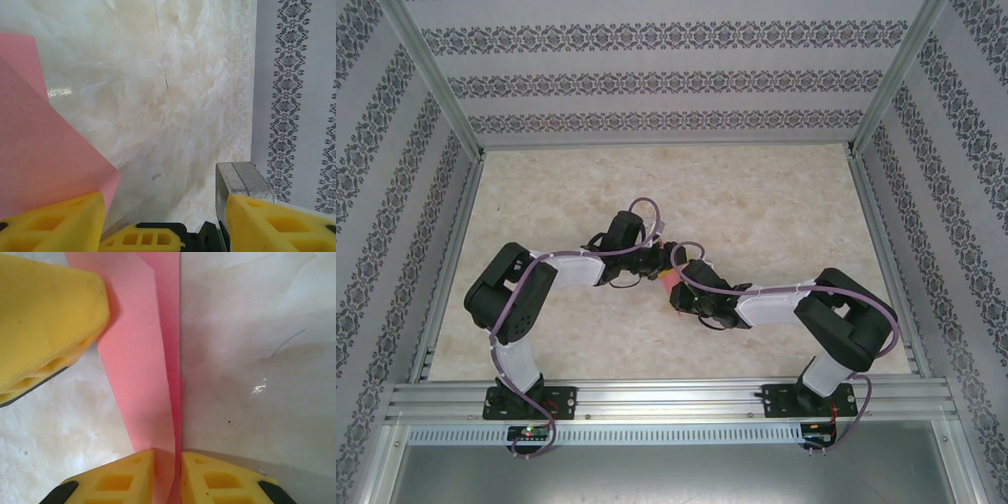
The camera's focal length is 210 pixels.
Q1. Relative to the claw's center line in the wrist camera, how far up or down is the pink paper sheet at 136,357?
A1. up by 4.0 cm

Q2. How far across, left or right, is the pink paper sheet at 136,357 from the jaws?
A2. left by 1.5 cm

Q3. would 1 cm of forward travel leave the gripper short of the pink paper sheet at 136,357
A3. yes

